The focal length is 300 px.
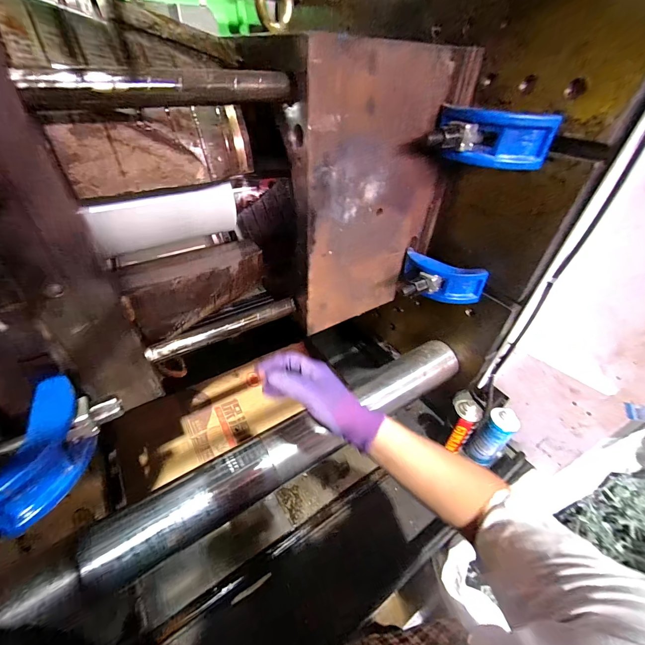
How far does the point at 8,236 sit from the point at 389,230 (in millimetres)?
583

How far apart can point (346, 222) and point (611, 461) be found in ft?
3.44

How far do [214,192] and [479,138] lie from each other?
477mm

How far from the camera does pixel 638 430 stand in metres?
0.83

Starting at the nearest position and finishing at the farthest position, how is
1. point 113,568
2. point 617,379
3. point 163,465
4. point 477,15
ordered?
point 113,568, point 477,15, point 617,379, point 163,465

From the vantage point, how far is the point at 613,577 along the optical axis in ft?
0.76

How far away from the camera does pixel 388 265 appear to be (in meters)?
0.71

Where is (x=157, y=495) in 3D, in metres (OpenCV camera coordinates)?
(-0.283, 0.297, 0.523)

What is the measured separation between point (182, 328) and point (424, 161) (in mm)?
573

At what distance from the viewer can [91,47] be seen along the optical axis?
14.43 inches

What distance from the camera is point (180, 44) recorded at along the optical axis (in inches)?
18.74

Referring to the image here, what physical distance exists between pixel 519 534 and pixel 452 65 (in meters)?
0.68

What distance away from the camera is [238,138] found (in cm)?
49.2

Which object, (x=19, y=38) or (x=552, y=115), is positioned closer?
(x=19, y=38)

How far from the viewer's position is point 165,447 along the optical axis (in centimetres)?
108.2

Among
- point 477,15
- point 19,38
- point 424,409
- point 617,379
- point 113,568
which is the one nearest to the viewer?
point 19,38

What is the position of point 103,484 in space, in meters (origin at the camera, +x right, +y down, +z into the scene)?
(-0.483, 0.358, 0.671)

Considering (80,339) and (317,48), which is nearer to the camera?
(317,48)

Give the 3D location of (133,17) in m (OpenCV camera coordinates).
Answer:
(-0.264, -0.428, 0.427)

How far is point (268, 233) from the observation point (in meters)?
0.93

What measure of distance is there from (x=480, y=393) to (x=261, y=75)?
0.90 m

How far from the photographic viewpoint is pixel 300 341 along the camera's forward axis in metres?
1.32

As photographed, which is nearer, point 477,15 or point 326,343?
point 477,15
